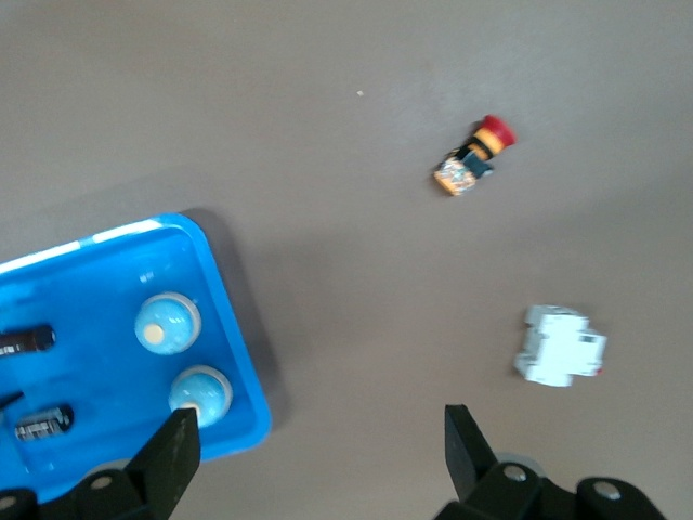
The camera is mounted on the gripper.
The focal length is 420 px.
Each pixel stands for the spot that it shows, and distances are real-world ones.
<question>Give an estimate of the distance between the spot at pixel (458,385) and the spot at pixel (470,62). Roughly is fine. Say it as you would aloud.</question>
<answer>Thirty-four centimetres.</answer>
<question>The spot at pixel (85,130) to the spot at pixel (57,313), how far? Roughly is fine. Say it as you would aloud.</question>
<answer>Twenty centimetres.</answer>
<question>distance camera the spot at pixel (416,159)
Roughly is fine. Say it as you would aloud.</question>
<answer>Forty-two centimetres.</answer>
<question>Find the depth of the spot at pixel (458,385). Roughly is fine. Say it as you would aloud.</question>
<answer>Forty-seven centimetres.</answer>
